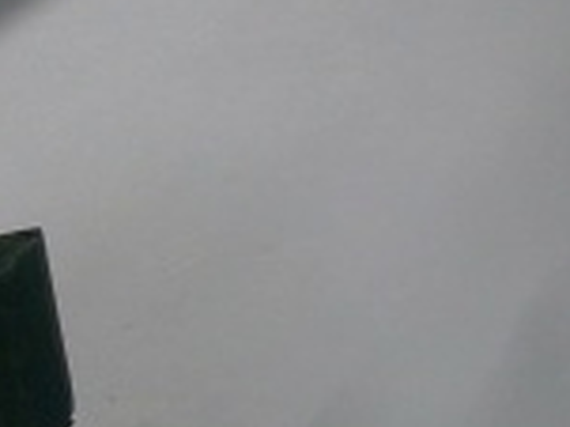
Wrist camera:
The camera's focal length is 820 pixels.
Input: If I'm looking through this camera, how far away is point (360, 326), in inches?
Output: 6.2 in.
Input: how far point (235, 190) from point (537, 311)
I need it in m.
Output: Roughly 0.069 m in a straight line.
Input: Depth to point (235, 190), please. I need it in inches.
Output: It's 7.1 in away.
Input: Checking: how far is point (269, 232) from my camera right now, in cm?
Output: 17.2 cm from the camera.
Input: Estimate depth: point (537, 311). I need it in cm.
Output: Point (537, 311) sits about 15.5 cm away.
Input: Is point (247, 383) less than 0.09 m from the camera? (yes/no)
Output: No.
